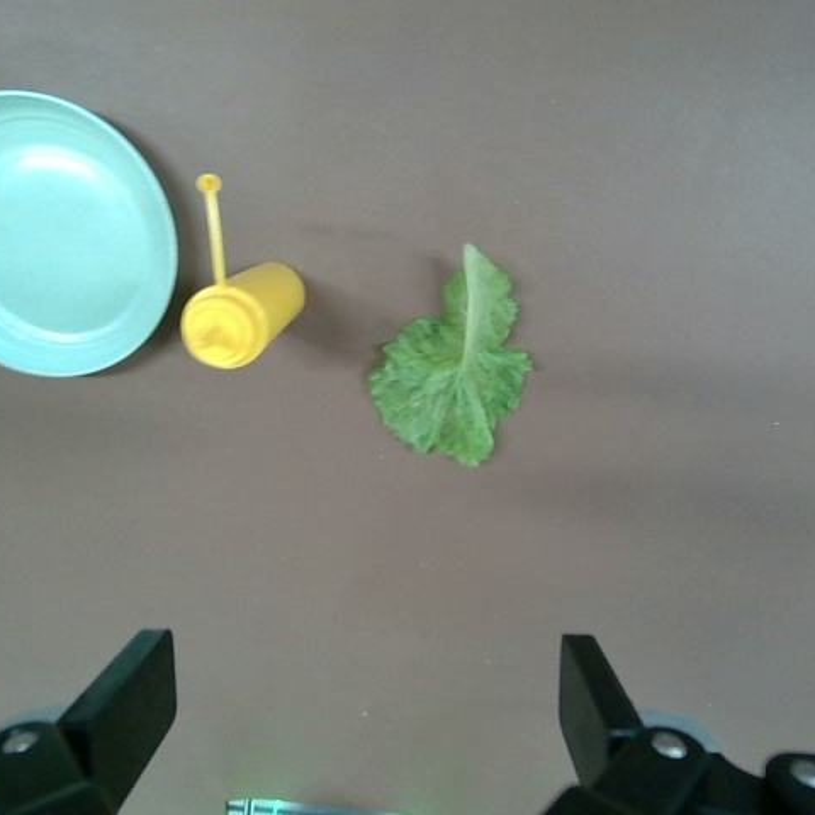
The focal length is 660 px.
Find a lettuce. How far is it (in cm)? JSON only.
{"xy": [455, 369], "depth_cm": 49.9}
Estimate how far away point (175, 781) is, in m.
0.65
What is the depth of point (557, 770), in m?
0.64
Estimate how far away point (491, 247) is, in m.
0.49
